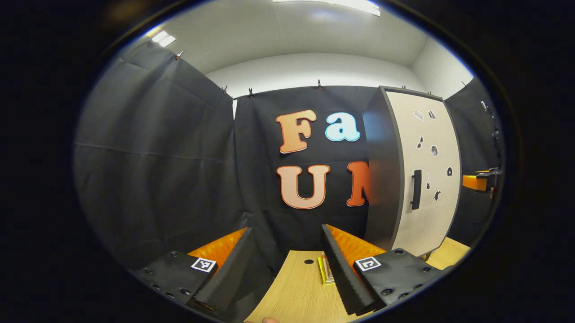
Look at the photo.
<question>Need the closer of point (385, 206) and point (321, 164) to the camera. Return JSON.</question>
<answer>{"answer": "point (385, 206)"}</answer>
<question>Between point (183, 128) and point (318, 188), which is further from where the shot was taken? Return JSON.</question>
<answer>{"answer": "point (318, 188)"}</answer>
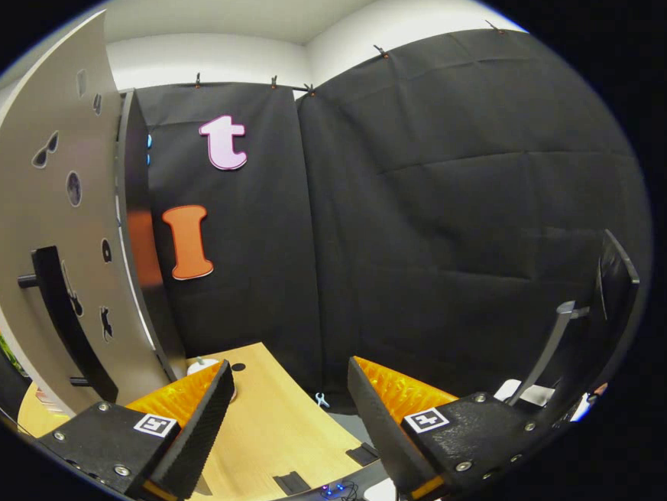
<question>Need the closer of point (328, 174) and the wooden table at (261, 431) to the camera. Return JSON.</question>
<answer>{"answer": "wooden table at (261, 431)"}</answer>
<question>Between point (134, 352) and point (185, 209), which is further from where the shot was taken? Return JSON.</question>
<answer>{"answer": "point (185, 209)"}</answer>
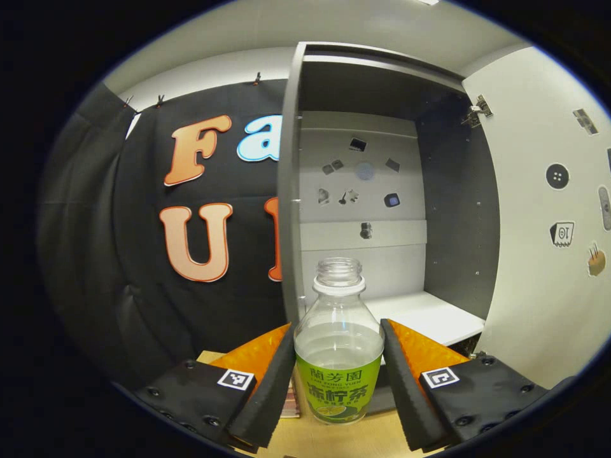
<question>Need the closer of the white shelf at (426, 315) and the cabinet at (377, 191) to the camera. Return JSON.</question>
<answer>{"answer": "white shelf"}</answer>
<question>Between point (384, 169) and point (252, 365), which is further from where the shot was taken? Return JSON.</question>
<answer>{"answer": "point (384, 169)"}</answer>
